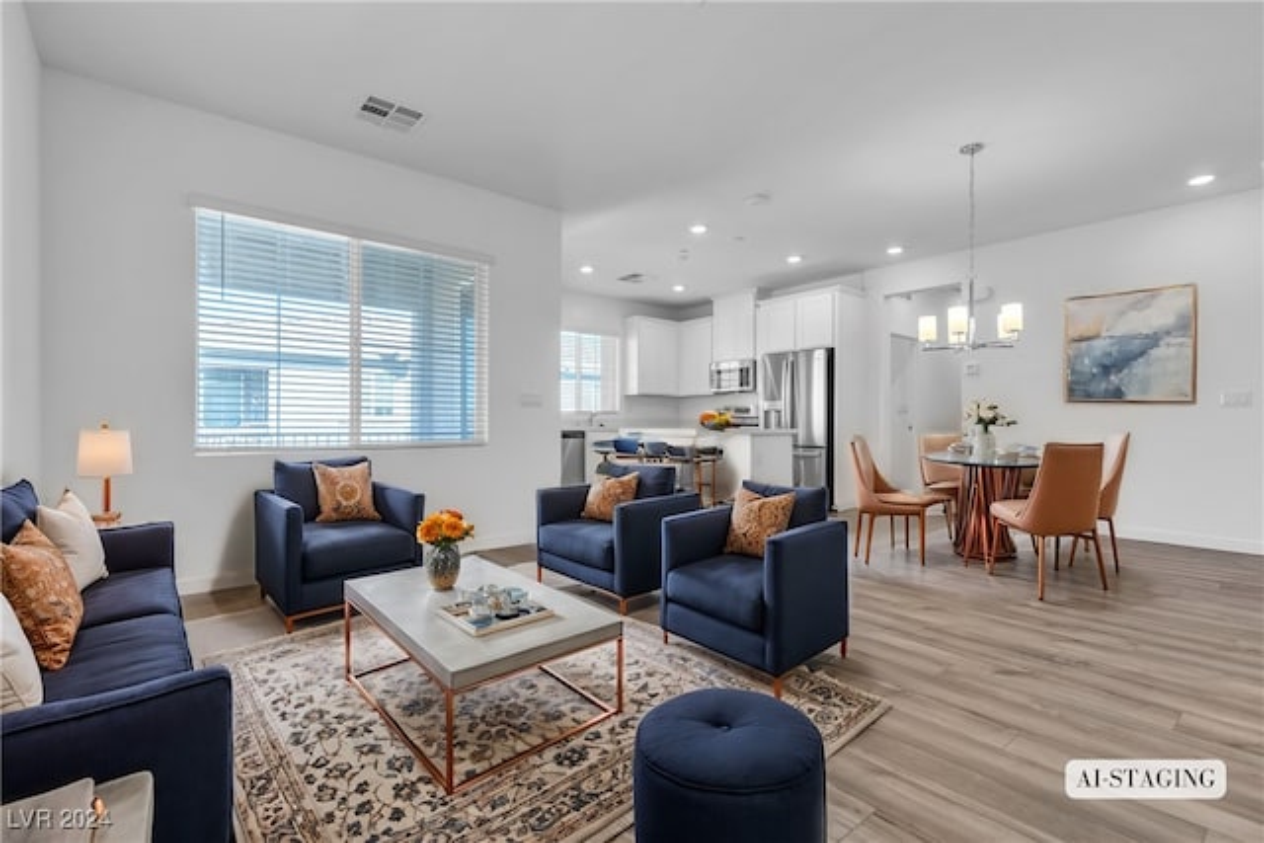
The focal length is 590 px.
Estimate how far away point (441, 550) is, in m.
2.457
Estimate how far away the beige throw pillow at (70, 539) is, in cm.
225.4
